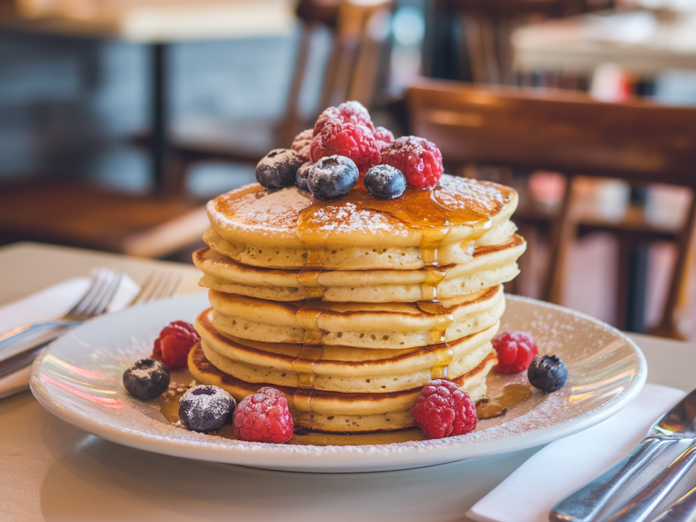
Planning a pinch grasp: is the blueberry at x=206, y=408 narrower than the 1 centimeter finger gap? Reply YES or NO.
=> NO.
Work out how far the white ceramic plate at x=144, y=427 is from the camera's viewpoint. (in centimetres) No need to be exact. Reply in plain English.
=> From the lens, the white ceramic plate at x=144, y=427 is about 39 centimeters away.
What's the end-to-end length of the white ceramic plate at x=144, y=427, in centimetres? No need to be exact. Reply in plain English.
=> Physically, the white ceramic plate at x=144, y=427 is about 23 centimeters in length.
